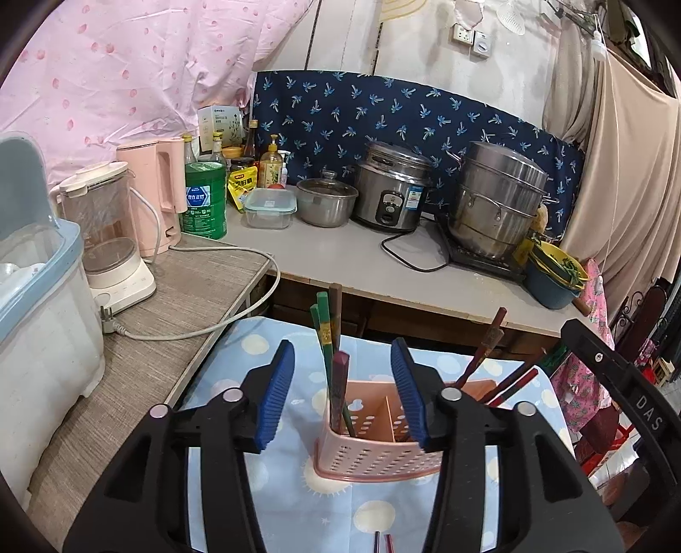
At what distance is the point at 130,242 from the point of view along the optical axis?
37.3cm

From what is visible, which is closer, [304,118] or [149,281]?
[149,281]

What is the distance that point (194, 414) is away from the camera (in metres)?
0.07

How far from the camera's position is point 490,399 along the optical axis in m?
0.19

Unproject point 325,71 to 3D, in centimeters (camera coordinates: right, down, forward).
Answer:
(-6.0, -77.7, 77.3)

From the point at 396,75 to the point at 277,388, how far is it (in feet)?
3.80

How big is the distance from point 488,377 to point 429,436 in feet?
1.52

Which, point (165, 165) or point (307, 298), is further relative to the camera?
point (307, 298)

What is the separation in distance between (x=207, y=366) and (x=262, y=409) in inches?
14.03

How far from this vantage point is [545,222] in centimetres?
70.6

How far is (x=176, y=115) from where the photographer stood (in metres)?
0.53

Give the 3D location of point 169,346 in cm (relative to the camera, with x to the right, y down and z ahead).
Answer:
(-24.0, 9.9, 29.9)

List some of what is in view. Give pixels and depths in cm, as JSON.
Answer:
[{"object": "pink perforated utensil holder", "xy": [375, 451], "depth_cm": 19.1}, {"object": "blue spotted cloth", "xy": [273, 468], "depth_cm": 25.0}]

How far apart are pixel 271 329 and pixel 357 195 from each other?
481 mm

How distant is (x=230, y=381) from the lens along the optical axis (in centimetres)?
34.3

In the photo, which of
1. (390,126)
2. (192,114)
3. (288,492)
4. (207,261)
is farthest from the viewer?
(390,126)

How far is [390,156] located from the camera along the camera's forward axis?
2.266ft

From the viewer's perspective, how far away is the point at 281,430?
29.8 cm
